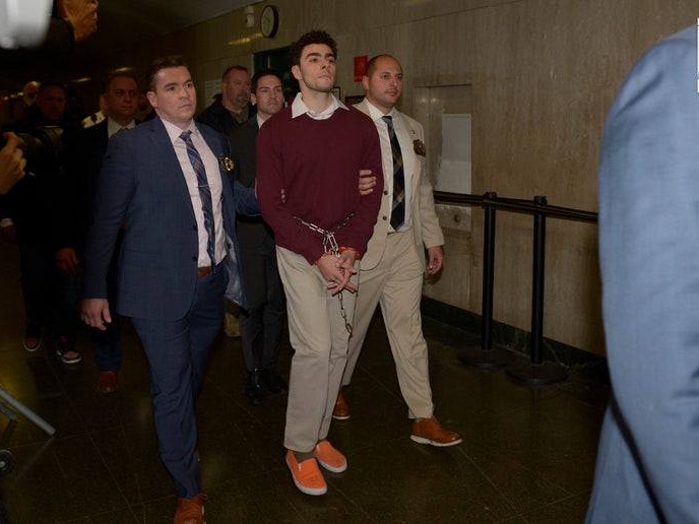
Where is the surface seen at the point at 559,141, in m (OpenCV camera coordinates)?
(1.37, -0.78, 4.82)

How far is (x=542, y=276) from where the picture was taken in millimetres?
4751

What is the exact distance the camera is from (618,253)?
1.00 meters

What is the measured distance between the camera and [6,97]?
20871 mm

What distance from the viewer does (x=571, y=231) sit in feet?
15.7

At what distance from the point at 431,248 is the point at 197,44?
8.07 m

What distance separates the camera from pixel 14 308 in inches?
261

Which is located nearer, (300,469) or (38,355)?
(300,469)

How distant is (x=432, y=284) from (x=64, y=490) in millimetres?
3671

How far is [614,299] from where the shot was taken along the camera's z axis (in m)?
1.01

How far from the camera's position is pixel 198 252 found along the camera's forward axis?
2.90 metres

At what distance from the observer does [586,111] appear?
4.60 meters

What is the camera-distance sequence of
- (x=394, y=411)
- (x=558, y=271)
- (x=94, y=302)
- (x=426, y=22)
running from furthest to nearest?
(x=426, y=22) → (x=558, y=271) → (x=394, y=411) → (x=94, y=302)

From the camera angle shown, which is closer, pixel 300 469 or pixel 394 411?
pixel 300 469

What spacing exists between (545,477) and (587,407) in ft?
3.27

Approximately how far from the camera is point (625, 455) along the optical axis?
1165 mm

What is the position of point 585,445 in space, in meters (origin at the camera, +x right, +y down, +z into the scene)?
(1.18, 0.91, 3.69)

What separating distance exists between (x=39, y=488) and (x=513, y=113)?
12.4ft

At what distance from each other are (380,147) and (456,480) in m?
1.58

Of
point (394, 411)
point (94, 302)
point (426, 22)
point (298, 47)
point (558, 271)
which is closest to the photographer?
point (94, 302)

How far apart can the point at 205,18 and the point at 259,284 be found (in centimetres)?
722

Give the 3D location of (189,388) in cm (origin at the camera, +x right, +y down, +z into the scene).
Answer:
(-64, 51, 291)

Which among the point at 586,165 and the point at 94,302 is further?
the point at 586,165
